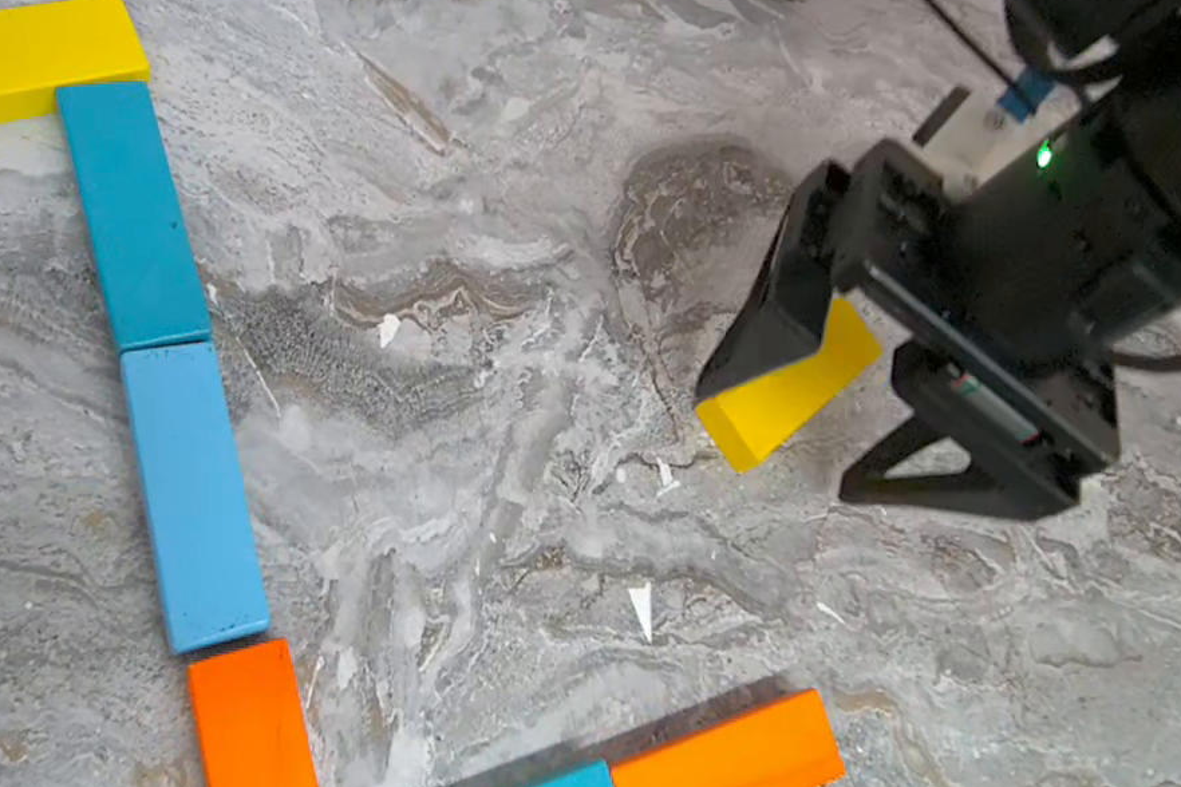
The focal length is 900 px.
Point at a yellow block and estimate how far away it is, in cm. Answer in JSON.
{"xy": [14, 55], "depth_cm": 29.1}
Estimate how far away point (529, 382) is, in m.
0.335
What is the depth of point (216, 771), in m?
0.245
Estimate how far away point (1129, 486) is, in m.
0.433
